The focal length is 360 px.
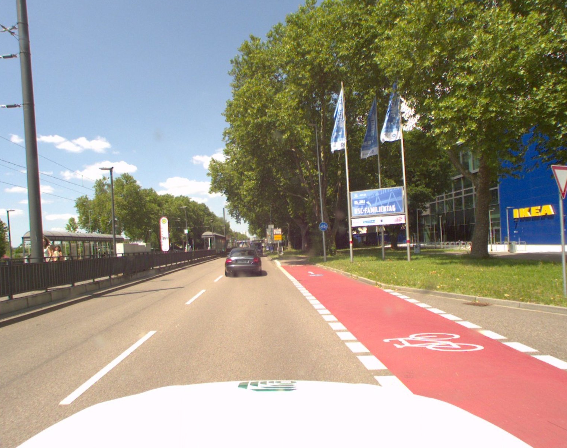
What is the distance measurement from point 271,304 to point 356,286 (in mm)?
4275

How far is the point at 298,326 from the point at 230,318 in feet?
5.01

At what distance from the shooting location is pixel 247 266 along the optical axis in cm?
1672

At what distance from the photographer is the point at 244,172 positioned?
34270 millimetres

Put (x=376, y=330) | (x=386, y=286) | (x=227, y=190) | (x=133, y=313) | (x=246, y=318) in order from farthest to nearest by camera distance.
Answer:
(x=227, y=190) → (x=386, y=286) → (x=133, y=313) → (x=246, y=318) → (x=376, y=330)

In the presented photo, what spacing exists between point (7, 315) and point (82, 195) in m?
77.8

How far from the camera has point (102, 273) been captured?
13.0m

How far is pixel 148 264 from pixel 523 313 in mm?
16325

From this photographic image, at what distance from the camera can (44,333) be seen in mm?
6150

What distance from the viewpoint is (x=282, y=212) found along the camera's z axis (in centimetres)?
5235

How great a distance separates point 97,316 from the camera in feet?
25.6

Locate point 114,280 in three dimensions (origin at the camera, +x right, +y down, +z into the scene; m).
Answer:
(-6.70, 2.22, 13.72)

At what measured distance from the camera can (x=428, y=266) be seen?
1526 centimetres

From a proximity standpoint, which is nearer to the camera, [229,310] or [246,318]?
[246,318]

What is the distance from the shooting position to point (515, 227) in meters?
44.9

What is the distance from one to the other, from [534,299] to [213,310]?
7.30m

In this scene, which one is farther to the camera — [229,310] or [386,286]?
[386,286]

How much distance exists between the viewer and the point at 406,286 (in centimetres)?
1126

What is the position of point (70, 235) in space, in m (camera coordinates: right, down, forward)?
(-19.32, 1.00, 31.24)

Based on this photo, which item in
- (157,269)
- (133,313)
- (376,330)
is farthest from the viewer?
(157,269)

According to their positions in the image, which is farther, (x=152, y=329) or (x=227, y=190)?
(x=227, y=190)

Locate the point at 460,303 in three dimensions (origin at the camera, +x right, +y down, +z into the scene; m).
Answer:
(4.21, 1.89, 8.76)

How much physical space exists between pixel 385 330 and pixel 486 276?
23.1ft
